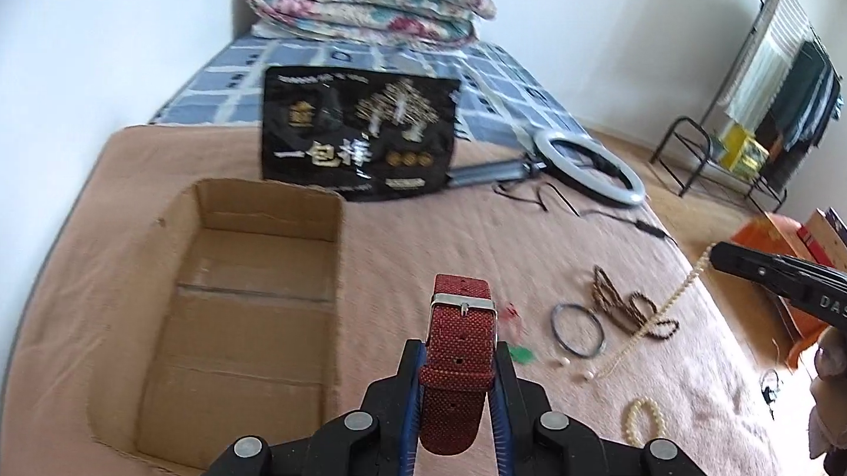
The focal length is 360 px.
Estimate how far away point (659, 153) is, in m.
1.840
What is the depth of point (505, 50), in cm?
148.2
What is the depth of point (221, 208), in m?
0.311
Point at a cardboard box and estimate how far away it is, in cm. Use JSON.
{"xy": [218, 349], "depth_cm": 24.4}
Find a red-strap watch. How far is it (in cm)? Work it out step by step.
Pixel: (457, 375)
Endpoints: (425, 361), (493, 372)
Size in pixels = √((493 − 425)² + (372 − 361)²) = 69 px
True size ≈ 1.9 cm
Distance = focal length × true size / size in pixels = 360 × 1.9 / 69 = 9.9 cm
